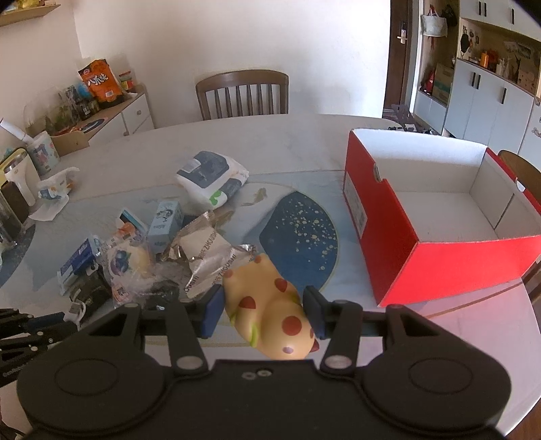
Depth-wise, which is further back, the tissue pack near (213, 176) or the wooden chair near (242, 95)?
It would be the wooden chair.
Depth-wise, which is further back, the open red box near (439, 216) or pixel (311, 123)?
It would be pixel (311, 123).
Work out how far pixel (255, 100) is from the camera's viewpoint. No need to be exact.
118 cm or so.
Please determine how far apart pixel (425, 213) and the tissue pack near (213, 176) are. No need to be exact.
About 34 cm apart.
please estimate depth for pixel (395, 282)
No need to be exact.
About 21 cm.
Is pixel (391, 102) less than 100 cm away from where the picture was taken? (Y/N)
N.
